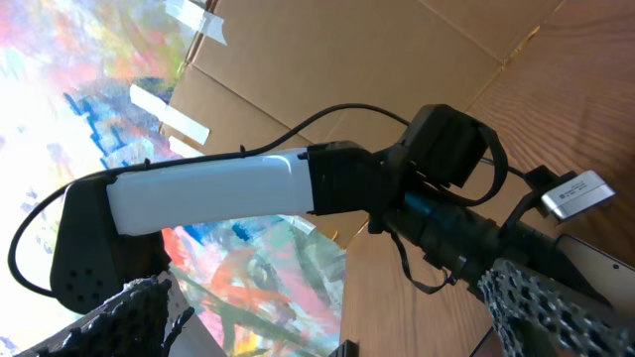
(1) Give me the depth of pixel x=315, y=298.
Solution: 1036 mm
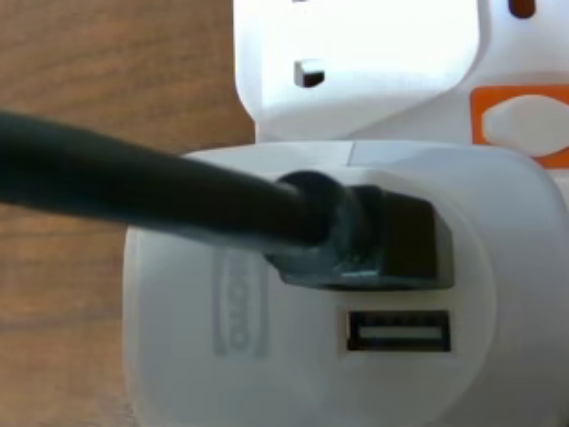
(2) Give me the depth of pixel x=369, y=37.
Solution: 116 mm
